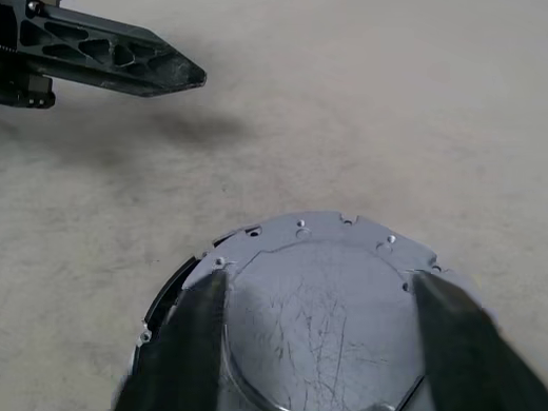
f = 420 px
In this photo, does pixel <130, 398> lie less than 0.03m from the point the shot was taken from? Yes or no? No
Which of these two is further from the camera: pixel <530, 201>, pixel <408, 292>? Pixel <530, 201>
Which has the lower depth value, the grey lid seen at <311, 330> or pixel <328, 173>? The grey lid seen at <311, 330>
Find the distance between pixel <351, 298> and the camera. Approx. 0.105m
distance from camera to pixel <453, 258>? Approx. 0.141m
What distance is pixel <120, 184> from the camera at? Approx. 0.177m
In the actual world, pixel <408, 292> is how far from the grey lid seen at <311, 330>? Approx. 0.028m
